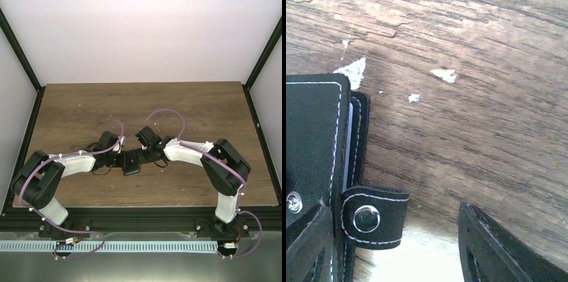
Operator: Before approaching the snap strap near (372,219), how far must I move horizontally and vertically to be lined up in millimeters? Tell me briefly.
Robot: Approximately 8 mm to the left and 0 mm up.
